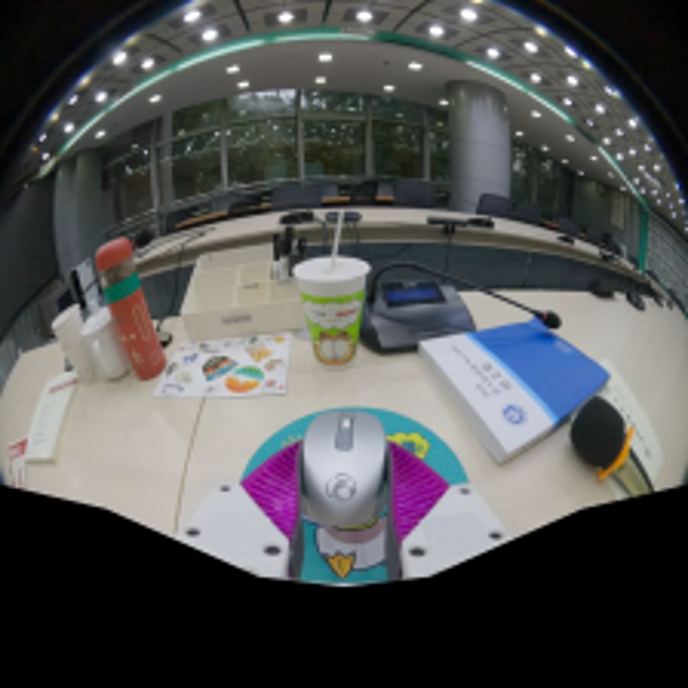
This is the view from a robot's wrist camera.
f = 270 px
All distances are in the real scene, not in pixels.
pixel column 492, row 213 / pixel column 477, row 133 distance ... 1.26 metres
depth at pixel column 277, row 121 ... 3.41 metres
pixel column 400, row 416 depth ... 0.29 metres
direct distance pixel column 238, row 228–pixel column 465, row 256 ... 1.93 metres
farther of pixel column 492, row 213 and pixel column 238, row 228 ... pixel column 492, row 213
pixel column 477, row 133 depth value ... 2.43 metres
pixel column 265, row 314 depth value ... 0.43 metres
